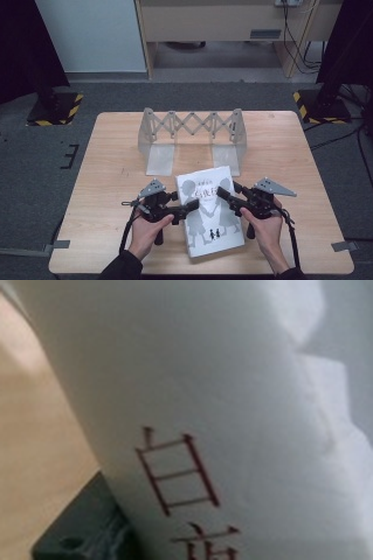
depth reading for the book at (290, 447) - 65 millimetres
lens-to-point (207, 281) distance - 63 millimetres
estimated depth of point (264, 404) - 65 millimetres
